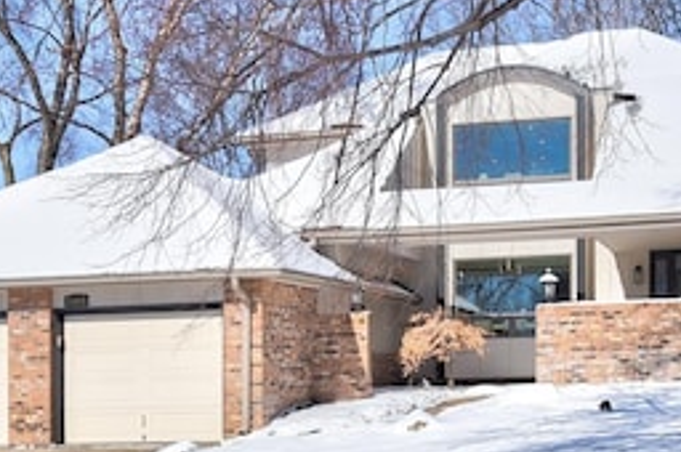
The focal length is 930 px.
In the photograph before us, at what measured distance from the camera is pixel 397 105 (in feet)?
19.7

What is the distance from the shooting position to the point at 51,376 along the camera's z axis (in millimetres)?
14032

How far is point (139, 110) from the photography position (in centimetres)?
773

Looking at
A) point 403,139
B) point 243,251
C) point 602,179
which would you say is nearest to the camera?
point 403,139

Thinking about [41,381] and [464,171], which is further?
[464,171]

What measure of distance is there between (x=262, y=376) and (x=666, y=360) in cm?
582

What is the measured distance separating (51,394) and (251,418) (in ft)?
10.3

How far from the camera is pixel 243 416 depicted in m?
12.9

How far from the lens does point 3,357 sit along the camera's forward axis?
572 inches

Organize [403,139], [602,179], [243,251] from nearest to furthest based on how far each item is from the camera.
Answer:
[403,139] < [243,251] < [602,179]

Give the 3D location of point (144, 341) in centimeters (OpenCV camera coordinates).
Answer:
(-278, 171, 1382)

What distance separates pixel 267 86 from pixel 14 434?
10710mm

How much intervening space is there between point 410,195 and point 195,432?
602 centimetres

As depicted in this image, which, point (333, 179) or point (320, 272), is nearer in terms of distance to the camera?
point (333, 179)

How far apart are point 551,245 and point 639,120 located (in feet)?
9.86

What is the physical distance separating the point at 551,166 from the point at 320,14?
1229cm

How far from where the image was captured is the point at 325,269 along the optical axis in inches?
570

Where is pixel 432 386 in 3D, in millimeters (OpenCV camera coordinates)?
(1572, 2749, 15555)

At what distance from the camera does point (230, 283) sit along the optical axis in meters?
13.1

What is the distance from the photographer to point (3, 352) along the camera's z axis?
1454 cm

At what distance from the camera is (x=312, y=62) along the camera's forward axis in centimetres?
494

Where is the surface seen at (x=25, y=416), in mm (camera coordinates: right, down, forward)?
(-4538, 2812, 14052)
